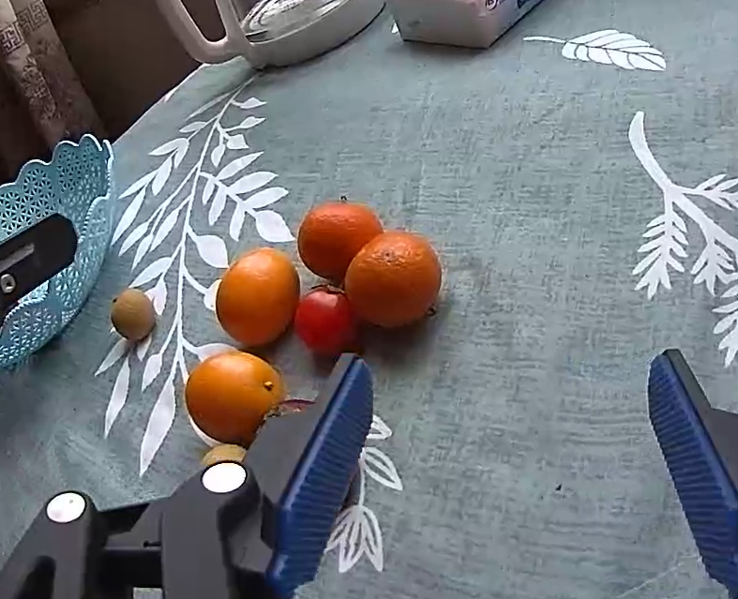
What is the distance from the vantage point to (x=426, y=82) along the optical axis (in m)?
0.349

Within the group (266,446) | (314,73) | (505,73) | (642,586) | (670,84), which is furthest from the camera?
(314,73)

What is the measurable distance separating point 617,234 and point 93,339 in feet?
1.016

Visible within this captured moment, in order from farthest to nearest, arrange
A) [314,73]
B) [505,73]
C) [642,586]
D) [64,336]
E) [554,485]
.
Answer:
[314,73]
[64,336]
[505,73]
[554,485]
[642,586]

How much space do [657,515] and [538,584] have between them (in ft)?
0.136

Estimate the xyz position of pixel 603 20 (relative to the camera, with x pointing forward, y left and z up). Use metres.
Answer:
(0.327, -0.150, 0.185)

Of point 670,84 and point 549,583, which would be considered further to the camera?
point 670,84

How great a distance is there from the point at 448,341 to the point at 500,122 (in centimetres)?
13.2

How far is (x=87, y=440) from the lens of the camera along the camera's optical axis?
0.284m

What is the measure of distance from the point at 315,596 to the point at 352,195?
0.672 ft

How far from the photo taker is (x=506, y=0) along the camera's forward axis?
34.6cm

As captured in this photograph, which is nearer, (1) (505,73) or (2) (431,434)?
(2) (431,434)

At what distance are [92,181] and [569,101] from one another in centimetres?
35.9

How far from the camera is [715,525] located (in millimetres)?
71

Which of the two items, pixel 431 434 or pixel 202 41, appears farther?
pixel 202 41

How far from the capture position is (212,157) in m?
0.414

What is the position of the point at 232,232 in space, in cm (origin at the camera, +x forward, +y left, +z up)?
(34.0, 8.3, 3.7)

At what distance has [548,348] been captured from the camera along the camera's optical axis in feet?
0.664

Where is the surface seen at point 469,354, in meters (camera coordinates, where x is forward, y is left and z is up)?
(0.218, -0.038, -0.021)

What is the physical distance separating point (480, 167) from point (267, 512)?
23.0 cm

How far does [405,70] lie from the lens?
1.221 ft

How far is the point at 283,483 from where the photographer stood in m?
0.087

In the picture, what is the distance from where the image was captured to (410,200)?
0.287 metres
